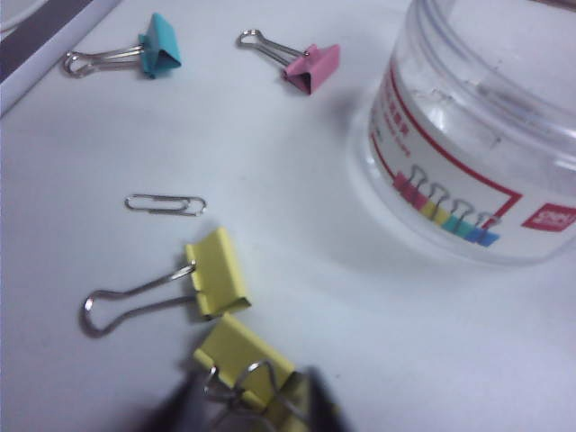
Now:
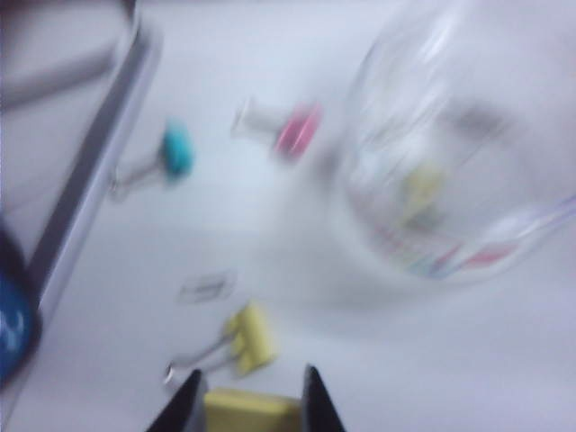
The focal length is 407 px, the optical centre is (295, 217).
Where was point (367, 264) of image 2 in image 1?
[380, 221]
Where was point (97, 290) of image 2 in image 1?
[12, 177]
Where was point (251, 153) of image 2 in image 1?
[258, 73]
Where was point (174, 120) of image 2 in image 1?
[169, 17]
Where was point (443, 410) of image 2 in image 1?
[457, 415]
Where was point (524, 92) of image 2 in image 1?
[564, 90]
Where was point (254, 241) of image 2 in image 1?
[243, 166]
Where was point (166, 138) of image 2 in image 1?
[158, 22]
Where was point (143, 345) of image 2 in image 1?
[59, 258]
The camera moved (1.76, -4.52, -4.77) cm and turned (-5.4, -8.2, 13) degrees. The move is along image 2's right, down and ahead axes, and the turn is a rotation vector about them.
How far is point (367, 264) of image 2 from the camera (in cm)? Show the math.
Same point in image 1: (380, 221)
Lens distortion: small
Without the rotation = (380, 221) rotated by (5.4, 8.2, -13) degrees = (438, 155)
Shift in y = 155 - 264 = -109 px
Pixels from centre = 155 - 217 = -62 px
Depth = (focal length * move down - pixels from centre * move ahead) / shift = (407 * (-4.52) - (-62) * (-4.77)) / (-109) = (-1839.64 - 295.74) / (-109) = -2135.38 / (-109) = 19.6 cm
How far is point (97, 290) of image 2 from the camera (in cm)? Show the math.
Same point in image 1: (12, 177)
Lens distortion: small
Without the rotation = (12, 177) rotated by (5.4, 8.2, -13) degrees = (84, 197)
Shift in y = 197 - 290 = -93 px
Pixels from centre = 197 - 217 = -20 px
Depth = (focal length * move down - pixels from centre * move ahead) / shift = (407 * (-4.52) - (-20) * (-4.77)) / (-93) = (-1839.64 - 95.4) / (-93) = -1935.04 / (-93) = 20.8 cm
